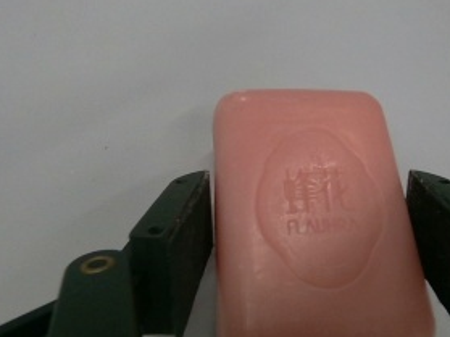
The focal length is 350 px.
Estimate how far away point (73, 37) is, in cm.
13.9
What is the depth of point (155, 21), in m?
0.147
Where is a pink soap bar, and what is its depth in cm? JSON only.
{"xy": [325, 303], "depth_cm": 7.1}
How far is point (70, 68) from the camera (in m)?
0.133
